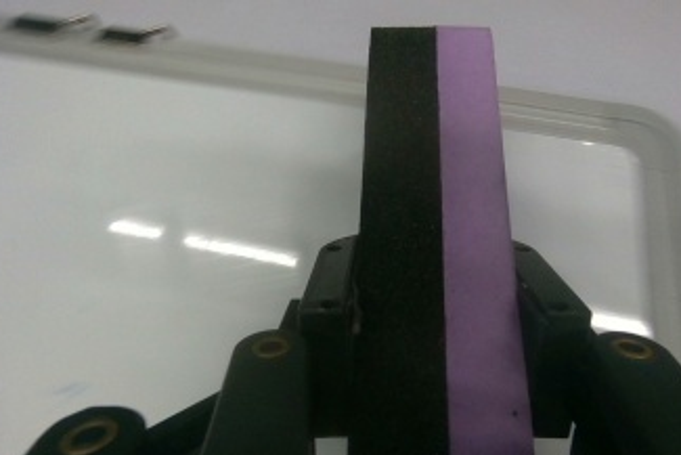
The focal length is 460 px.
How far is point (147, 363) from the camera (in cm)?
12.2
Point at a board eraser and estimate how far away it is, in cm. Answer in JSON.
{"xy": [438, 432], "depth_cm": 7.4}
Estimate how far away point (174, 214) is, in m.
0.14
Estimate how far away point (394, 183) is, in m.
0.09
